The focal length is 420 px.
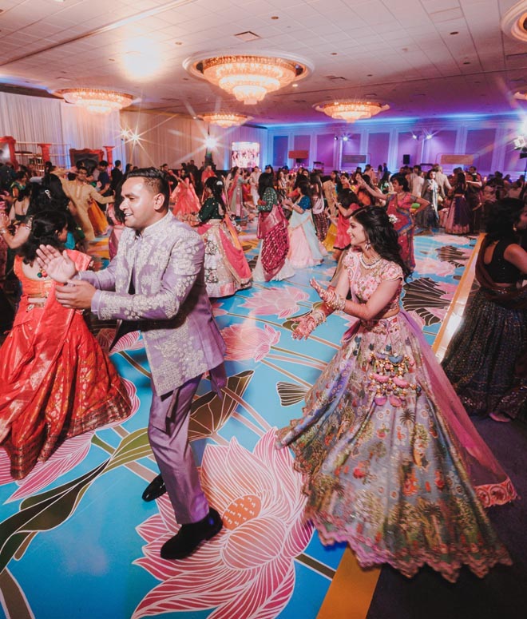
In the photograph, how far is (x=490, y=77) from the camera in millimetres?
8820

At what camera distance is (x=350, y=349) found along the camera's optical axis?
2.08 m

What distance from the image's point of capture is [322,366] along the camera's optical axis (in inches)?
129

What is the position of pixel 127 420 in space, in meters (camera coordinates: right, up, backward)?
(-0.83, -0.68, -2.58)

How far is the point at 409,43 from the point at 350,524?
7.01 m

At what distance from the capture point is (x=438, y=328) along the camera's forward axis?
4133 millimetres

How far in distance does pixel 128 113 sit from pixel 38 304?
622 inches

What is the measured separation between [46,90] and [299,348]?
12.8m

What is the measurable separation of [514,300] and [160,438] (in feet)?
7.43

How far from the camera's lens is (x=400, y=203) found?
17.7 ft

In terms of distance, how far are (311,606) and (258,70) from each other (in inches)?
284

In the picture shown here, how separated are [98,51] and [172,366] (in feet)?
24.8

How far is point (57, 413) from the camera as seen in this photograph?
233 cm

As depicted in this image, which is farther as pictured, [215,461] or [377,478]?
[215,461]

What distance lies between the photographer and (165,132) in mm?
17453

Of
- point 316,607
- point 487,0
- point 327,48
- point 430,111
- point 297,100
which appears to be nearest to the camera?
point 316,607

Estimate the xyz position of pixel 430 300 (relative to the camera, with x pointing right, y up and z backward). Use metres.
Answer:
(1.98, 0.10, -5.00)

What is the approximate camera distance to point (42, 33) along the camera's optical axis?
244 inches

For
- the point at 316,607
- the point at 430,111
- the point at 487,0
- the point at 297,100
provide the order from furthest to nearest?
the point at 430,111 → the point at 297,100 → the point at 487,0 → the point at 316,607

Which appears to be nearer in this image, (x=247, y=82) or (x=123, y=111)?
(x=247, y=82)

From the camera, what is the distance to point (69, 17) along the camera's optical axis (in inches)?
215

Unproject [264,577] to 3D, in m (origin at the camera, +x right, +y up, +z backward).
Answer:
(0.00, -1.02, -1.62)

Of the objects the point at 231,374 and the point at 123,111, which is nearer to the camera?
the point at 231,374
